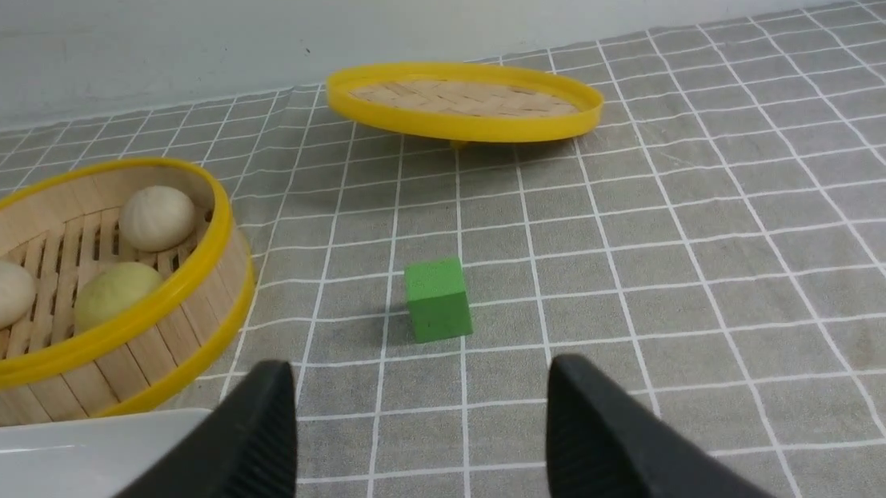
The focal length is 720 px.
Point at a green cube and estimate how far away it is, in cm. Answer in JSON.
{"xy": [435, 287], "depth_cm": 41.9}
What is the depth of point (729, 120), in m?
0.558
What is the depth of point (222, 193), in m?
0.496
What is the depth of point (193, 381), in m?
0.443
